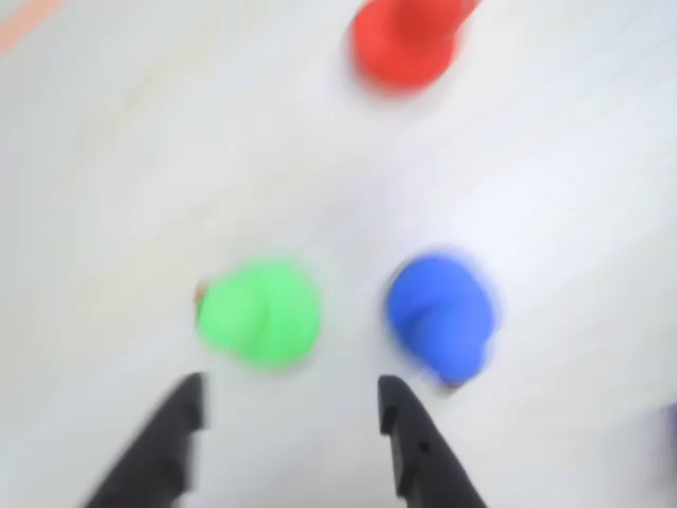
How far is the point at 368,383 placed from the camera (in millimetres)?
194

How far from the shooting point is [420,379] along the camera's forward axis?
19.0 cm

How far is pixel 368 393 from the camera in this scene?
193 mm

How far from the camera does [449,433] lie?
0.181 m

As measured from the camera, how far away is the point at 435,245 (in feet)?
0.663

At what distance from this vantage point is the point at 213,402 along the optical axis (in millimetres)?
204

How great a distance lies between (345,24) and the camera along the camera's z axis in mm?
218
